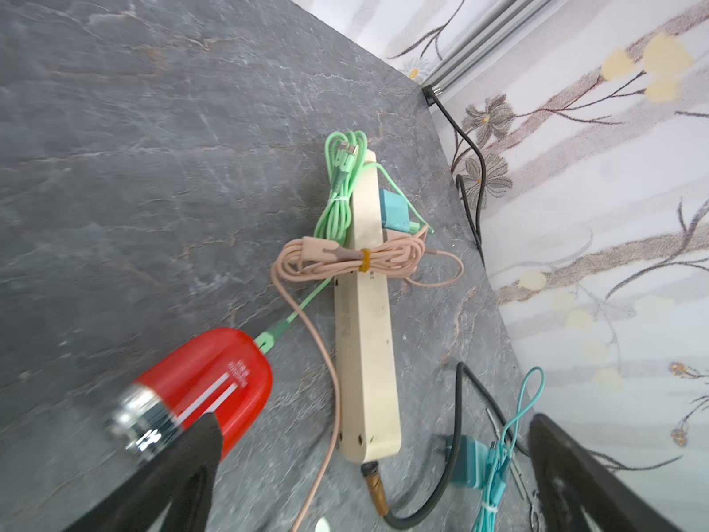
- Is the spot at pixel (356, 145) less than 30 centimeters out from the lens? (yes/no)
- yes
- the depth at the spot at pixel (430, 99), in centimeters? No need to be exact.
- about 57 centimeters
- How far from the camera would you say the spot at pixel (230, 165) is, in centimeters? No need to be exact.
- about 24 centimeters
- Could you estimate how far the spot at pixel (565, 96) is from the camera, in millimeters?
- about 455 millimeters
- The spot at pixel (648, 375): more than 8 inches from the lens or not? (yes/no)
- yes
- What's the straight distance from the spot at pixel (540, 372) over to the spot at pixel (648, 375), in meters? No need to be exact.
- about 0.15 meters
